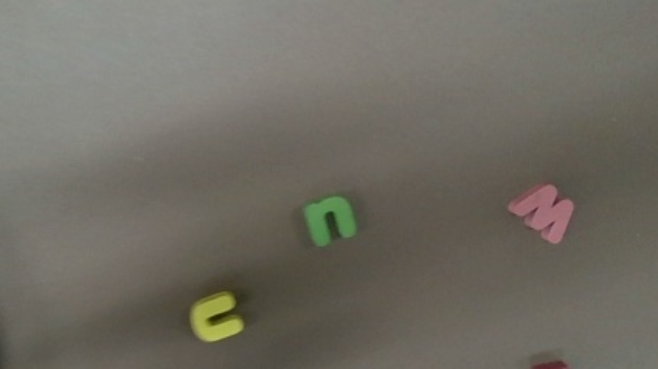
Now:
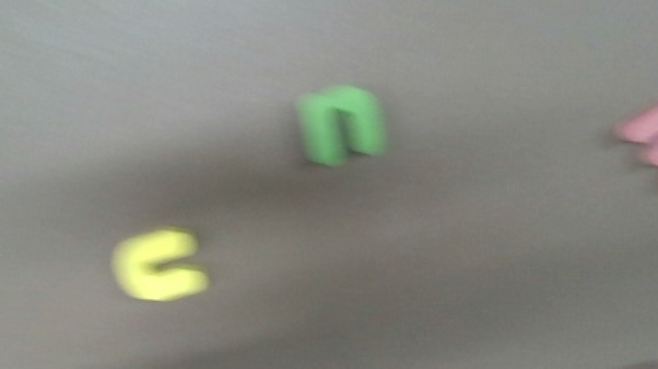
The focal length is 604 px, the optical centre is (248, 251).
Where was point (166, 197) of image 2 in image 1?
[220, 272]
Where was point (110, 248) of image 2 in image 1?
[188, 309]
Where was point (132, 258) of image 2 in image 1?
[201, 316]
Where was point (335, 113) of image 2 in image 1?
[326, 215]
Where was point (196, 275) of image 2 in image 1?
[242, 321]
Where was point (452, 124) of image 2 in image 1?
[401, 213]
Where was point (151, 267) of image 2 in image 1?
[212, 320]
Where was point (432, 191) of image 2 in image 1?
[391, 255]
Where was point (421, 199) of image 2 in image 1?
[384, 260]
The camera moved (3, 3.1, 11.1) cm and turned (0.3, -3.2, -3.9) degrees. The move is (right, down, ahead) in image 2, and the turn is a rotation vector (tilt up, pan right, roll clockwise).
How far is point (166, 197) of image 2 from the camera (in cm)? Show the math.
Match in image 1: (220, 272)
Lens distortion: small
With the camera's turn undone = (220, 272) rotated by (-0.3, 3.2, 3.9) degrees = (252, 274)
Disparity in x = 252 - 166 = 86 px
Pixels from centre = 252 - 248 = 4 px
Depth = (focal length * move right - pixels from centre * move ahead) / disparity = (604 * 3 - 4 * 11.1) / 86 = (1812 - 44.4) / 86 = 1767.6 / 86 = 20.6 cm
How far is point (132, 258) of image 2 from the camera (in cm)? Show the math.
Match in image 1: (201, 316)
Lens distortion: small
With the camera's turn undone = (201, 316) rotated by (-0.3, 3.2, 3.9) degrees = (230, 317)
Disparity in x = 230 - 132 = 98 px
Pixels from centre = 230 - 248 = -18 px
Depth = (focal length * move right - pixels from centre * move ahead) / disparity = (604 * 3 - (-18) * 11.1) / 98 = (1812 - (-199.8)) / 98 = 2011.8 / 98 = 20.5 cm
